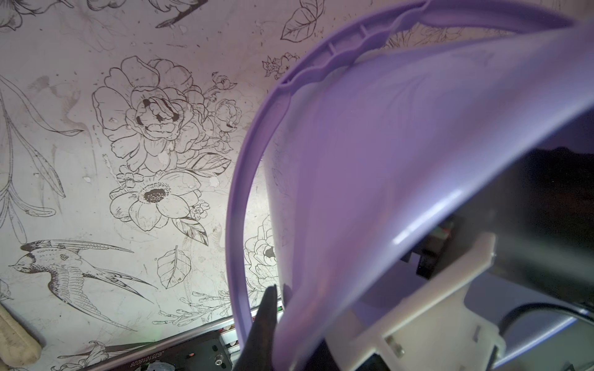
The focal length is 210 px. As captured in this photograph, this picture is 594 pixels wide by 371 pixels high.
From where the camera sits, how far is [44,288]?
0.804 feet

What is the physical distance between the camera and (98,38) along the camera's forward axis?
0.193 m

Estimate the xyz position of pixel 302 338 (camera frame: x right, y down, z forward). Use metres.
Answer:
(0.004, 0.043, 0.061)

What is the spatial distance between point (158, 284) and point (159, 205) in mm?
103

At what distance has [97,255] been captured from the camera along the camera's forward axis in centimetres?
24.5

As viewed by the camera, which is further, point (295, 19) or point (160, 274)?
point (160, 274)

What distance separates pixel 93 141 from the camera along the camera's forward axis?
0.214 metres

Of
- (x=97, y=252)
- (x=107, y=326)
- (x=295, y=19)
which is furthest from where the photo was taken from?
(x=107, y=326)

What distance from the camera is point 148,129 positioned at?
0.719 ft

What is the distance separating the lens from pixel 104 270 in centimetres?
25.1

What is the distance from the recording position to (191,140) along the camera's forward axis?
0.228 metres

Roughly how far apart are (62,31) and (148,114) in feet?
0.297

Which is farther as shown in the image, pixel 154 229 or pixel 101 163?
pixel 154 229

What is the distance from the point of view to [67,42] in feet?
0.624

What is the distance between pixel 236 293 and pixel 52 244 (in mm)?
250

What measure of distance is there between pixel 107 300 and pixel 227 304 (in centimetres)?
14.7

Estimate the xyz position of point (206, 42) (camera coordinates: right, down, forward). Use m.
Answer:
(-0.081, -0.130, 0.207)
